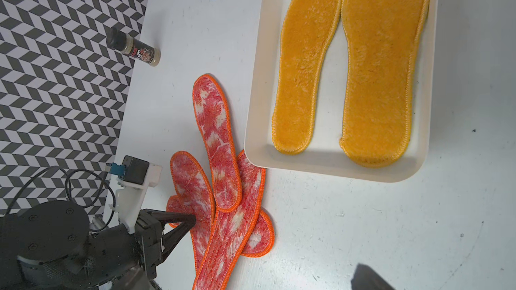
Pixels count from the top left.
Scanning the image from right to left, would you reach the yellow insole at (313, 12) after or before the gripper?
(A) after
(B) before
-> (B) before
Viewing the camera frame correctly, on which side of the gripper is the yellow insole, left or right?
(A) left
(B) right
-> (B) right
